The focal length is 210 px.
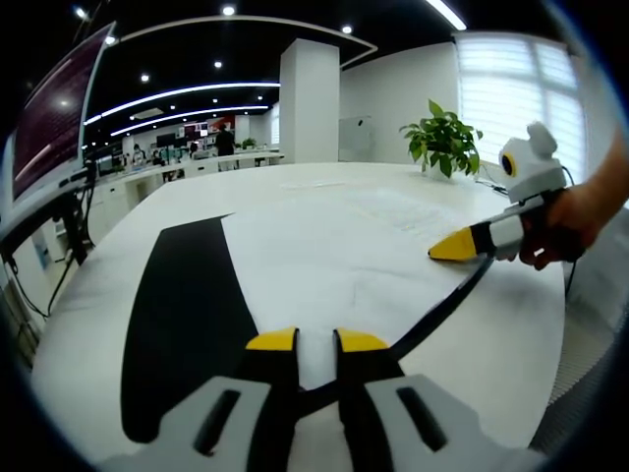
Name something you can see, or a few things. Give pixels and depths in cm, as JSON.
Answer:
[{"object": "potted plant", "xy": [442, 137], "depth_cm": 69.5}, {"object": "paper", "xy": [324, 255], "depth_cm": 20.4}]

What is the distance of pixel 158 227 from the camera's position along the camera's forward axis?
285mm

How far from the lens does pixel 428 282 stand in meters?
0.154

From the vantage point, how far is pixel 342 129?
3.430 m

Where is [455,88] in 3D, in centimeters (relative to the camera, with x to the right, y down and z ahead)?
(171.6, -182.2, 161.9)

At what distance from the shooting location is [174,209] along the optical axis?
14.59 inches

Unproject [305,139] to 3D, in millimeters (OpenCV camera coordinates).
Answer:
(-162, -1339, 2664)

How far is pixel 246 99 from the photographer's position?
536.4 centimetres

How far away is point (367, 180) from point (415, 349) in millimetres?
595

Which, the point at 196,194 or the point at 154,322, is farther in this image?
the point at 196,194

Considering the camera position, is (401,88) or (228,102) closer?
(401,88)

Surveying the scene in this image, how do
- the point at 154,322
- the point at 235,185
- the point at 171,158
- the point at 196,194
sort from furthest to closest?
the point at 171,158, the point at 235,185, the point at 196,194, the point at 154,322

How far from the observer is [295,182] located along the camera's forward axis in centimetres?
57.8

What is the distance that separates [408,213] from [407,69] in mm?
3274

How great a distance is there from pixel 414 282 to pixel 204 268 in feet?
0.642

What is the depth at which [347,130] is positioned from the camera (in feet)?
10.945

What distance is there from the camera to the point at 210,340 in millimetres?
110

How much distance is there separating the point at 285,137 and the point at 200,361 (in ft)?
10.303
